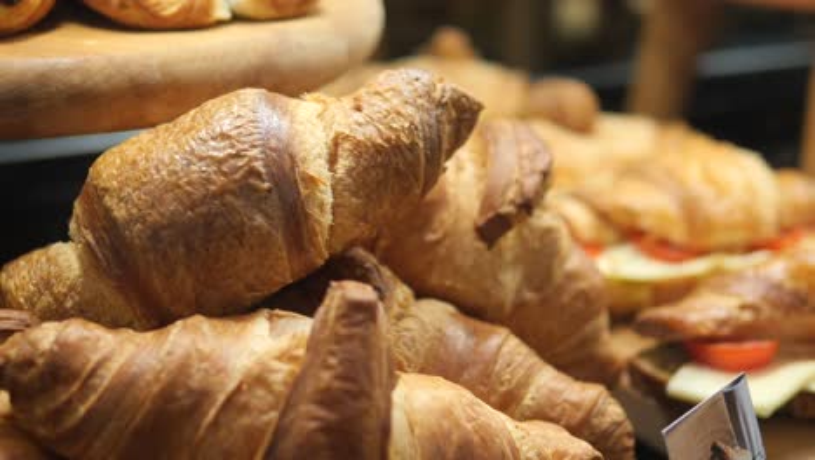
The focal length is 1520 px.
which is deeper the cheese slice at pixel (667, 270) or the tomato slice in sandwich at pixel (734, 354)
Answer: cheese slice
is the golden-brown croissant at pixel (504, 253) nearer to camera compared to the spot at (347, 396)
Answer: No
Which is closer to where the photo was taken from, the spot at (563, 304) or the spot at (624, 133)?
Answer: spot at (563, 304)
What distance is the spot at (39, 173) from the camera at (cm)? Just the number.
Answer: 78.0
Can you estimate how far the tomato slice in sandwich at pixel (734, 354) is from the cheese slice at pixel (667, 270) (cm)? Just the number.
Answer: 11.9
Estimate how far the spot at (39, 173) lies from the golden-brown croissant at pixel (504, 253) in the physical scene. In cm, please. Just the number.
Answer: 29.5
